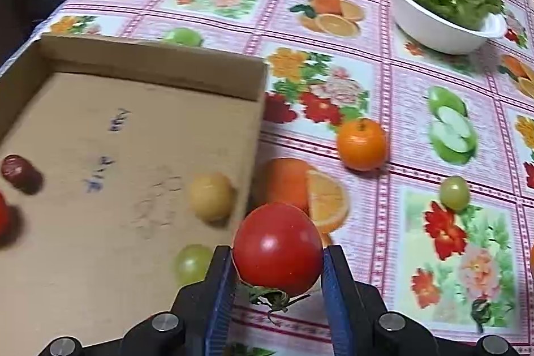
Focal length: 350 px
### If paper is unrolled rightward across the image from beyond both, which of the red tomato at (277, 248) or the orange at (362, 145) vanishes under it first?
The red tomato

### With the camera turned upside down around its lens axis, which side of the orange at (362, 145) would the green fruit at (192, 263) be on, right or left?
Right

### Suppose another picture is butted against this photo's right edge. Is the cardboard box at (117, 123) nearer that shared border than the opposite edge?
No

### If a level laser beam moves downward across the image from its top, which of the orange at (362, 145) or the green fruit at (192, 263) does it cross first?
The orange

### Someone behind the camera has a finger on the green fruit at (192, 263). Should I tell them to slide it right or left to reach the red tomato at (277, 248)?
Right

